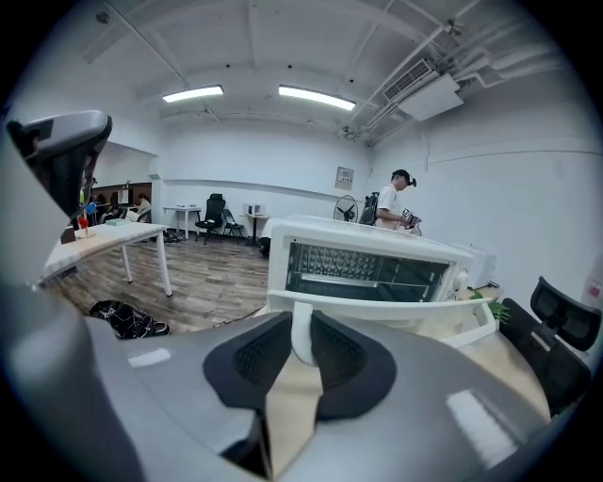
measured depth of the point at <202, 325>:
0.99 metres.
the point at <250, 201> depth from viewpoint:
3.44 metres.
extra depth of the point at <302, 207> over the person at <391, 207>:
2.30 metres.
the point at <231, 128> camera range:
2.79 metres.
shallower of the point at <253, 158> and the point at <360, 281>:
The point at <360, 281>.
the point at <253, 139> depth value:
2.96 metres.
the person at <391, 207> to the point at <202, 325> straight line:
2.15 metres.
